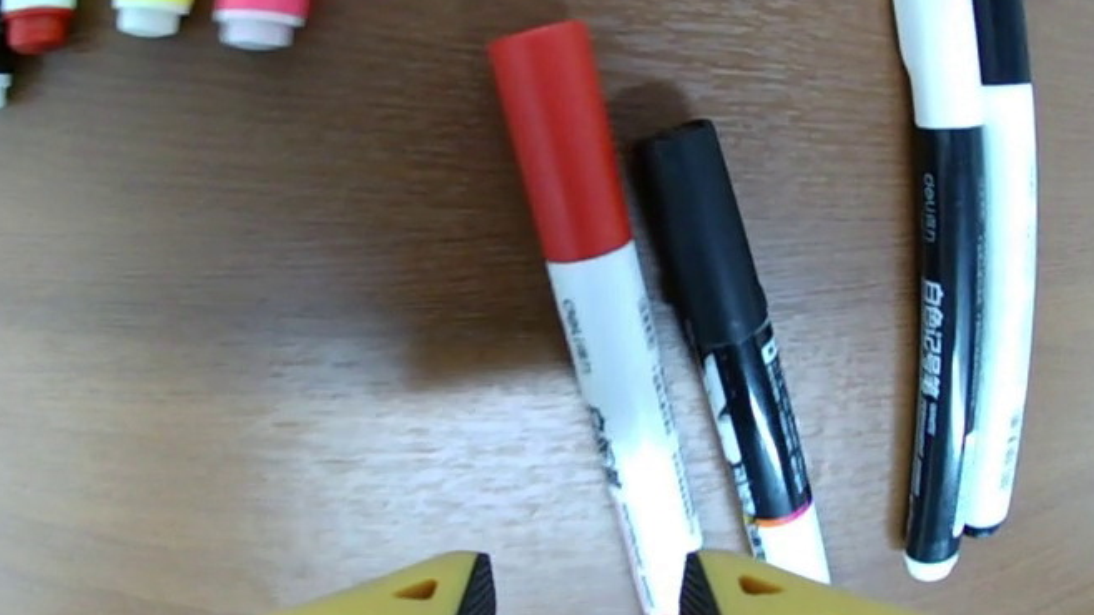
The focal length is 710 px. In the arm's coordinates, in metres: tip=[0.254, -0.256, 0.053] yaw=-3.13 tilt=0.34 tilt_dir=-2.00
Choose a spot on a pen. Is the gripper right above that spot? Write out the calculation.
Pen: pixel (690, 206)
Going straight down, the gripper lands at: (572, 431)
Gap right in the picture: about 0.019 m
Gap up in the picture: about 0.046 m
Picture right, in the arm's axes = (cos(yaw), sin(yaw)) = (cos(-3.13), sin(-3.13)) = (-1.000, -0.012)
Picture up, in the arm's axes = (-sin(yaw), cos(yaw)) = (0.012, -1.000)
Move = gap right * picture right + gap up * picture up = 0.019 * (-1.000, -0.012) + 0.046 * (0.012, -1.000) = (-0.018, -0.046) m
Goal = tip + move = (0.254, -0.256) + (-0.018, -0.046) = (0.236, -0.302) m
Distance to move = sqrt((-0.018)^2 + (-0.046)^2) = 0.049 m
Lined up (within 0.02 m)? 0.049 >= 0.02, so no
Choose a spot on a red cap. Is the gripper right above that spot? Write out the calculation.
Red cap: pixel (547, 80)
Going straight down, the gripper lands at: (572, 431)
Gap right in the picture: about -0.005 m
Gap up in the picture: about 0.067 m
Picture right, in the arm's axes = (cos(yaw), sin(yaw)) = (cos(-3.13), sin(-3.13)) = (-1.000, -0.012)
Picture up, in the arm's axes = (-sin(yaw), cos(yaw)) = (0.012, -1.000)
Move = gap right * picture right + gap up * picture up = -0.005 * (-1.000, -0.012) + 0.067 * (0.012, -1.000) = (0.006, -0.067) m
Goal = tip + move = (0.254, -0.256) + (0.006, -0.067) = (0.260, -0.323) m
Distance to move = sqrt(0.006^2 + (-0.067)^2) = 0.067 m
Lined up (within 0.02 m)? 0.067 >= 0.02, so no
